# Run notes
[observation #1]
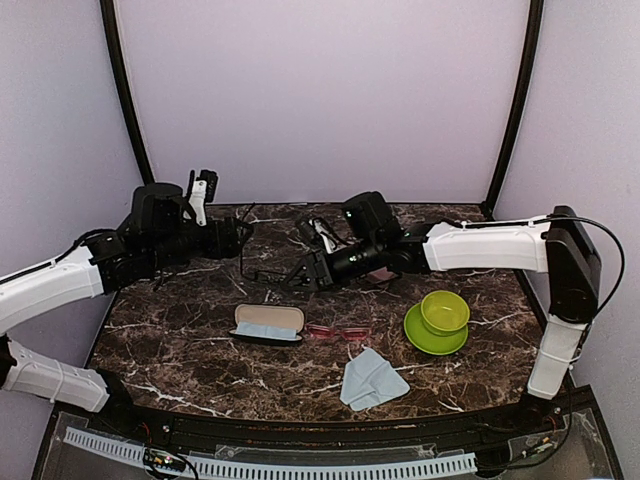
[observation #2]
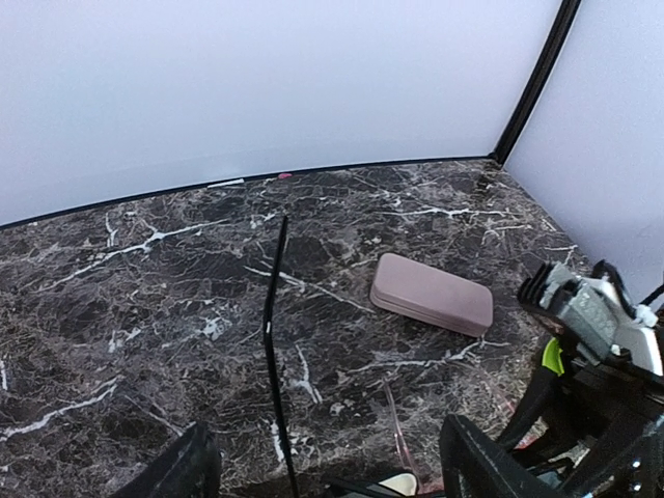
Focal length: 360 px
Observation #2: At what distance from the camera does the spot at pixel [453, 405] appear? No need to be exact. Seen from the camera, the spot at pixel [453, 405] lies at a depth of 359 mm.
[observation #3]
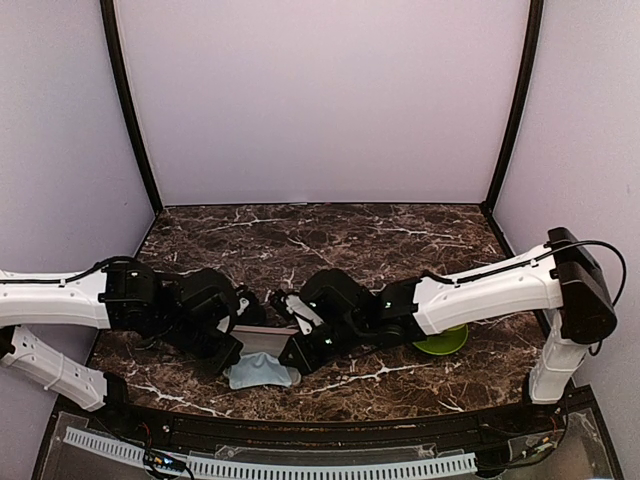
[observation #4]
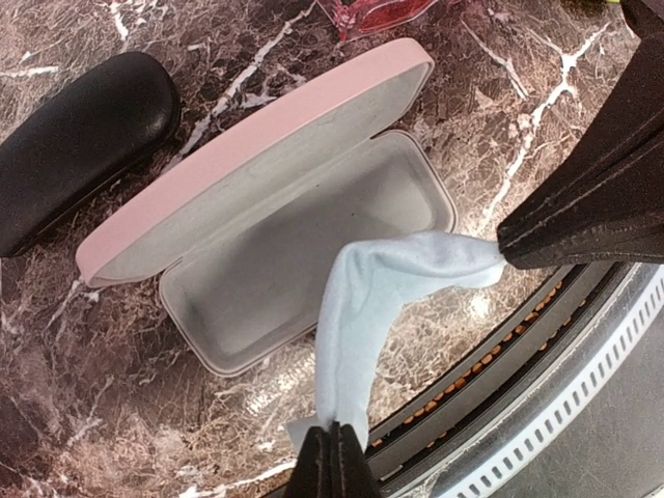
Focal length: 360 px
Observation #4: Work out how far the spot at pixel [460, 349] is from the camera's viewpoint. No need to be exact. The spot at pixel [460, 349] lies at roughly 209 mm from the camera.
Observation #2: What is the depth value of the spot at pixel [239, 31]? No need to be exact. The depth of the spot at pixel [239, 31] is 399 mm.
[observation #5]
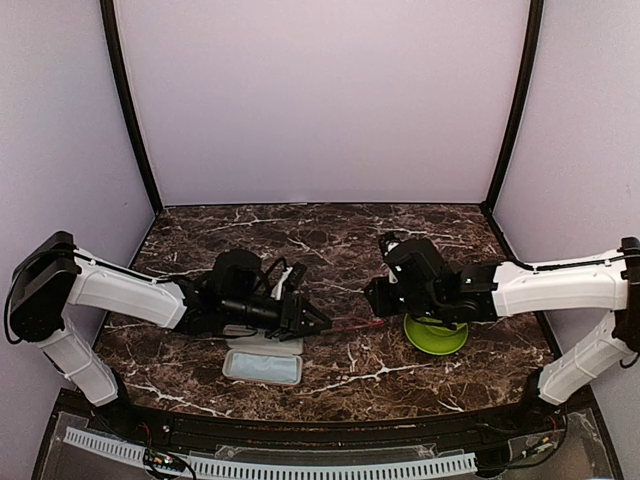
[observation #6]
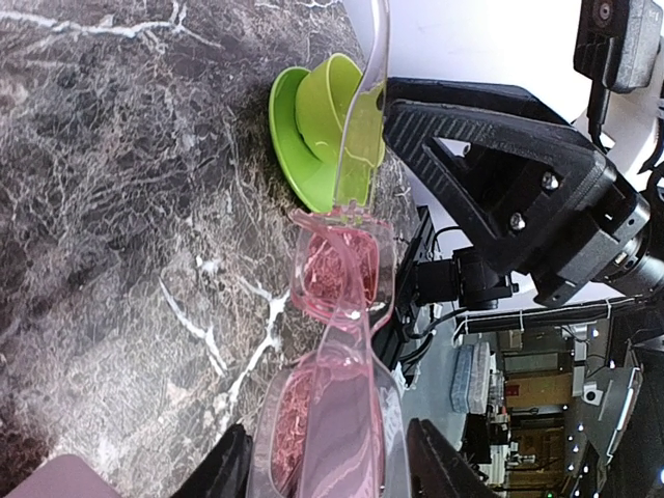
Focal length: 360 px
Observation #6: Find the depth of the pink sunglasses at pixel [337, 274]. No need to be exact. The distance from the camera to the pink sunglasses at pixel [337, 274] is 139 mm.
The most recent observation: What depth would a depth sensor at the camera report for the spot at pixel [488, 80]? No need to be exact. The camera sees the spot at pixel [488, 80] at a depth of 517 mm.
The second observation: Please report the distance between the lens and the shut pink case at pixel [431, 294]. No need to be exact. The camera is separated from the shut pink case at pixel [431, 294] by 426 mm.
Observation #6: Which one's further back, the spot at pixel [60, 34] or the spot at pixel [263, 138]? Of the two, the spot at pixel [60, 34] and the spot at pixel [263, 138], the farther is the spot at pixel [263, 138].
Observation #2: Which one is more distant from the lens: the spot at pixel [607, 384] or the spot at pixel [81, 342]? Between the spot at pixel [607, 384] and the spot at pixel [81, 342], the object deeper in the scene is the spot at pixel [81, 342].
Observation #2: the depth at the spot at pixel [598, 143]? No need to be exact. The depth of the spot at pixel [598, 143] is 588 mm.
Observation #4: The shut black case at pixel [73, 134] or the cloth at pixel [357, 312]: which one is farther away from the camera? Of the shut black case at pixel [73, 134] and the cloth at pixel [357, 312], the one sitting further away is the shut black case.
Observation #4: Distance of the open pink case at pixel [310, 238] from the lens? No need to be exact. The depth at the open pink case at pixel [310, 238] is 196 mm.
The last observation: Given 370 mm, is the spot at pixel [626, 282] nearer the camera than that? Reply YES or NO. YES.
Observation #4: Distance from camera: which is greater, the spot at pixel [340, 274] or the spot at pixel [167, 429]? Checking the spot at pixel [340, 274] against the spot at pixel [167, 429], the farther from the camera turns out to be the spot at pixel [167, 429].
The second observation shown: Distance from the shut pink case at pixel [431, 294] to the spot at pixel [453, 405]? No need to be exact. In the real scene, the spot at pixel [453, 405] and the shut pink case at pixel [431, 294] are separated by 139 mm, point to point.
